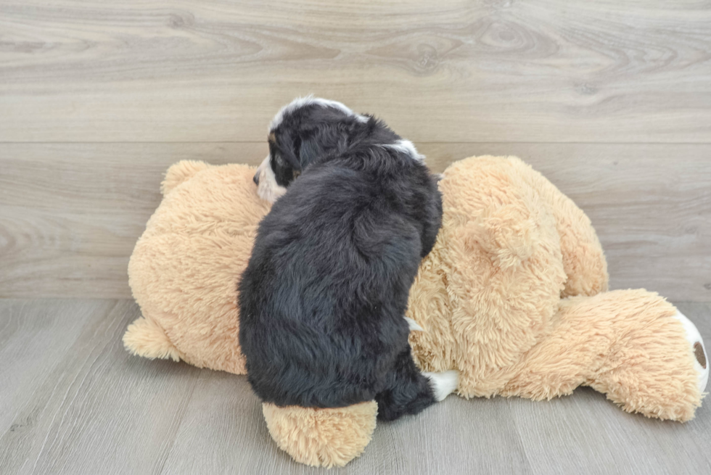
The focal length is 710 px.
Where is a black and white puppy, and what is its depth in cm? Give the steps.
Pixel: (339, 264)
Edges: (339, 103), (339, 405)
Span in the image = 405 - 103 = 302 px
Real span ~ 30.3 cm
Depth = focal length * real span / span in the image = 710 * 30.3 / 302 = 71.2 cm
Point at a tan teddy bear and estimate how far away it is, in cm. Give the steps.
Pixel: (458, 300)
Edges: (132, 270), (698, 335)
Span in the image = sqrt((698 - 132)**2 + (335 - 270)**2) = 570 px
Real span ~ 66.8 cm
Depth = focal length * real span / span in the image = 710 * 66.8 / 570 = 83.2 cm
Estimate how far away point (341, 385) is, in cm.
70.3
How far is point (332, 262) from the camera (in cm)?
68.8
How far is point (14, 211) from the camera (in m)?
1.046
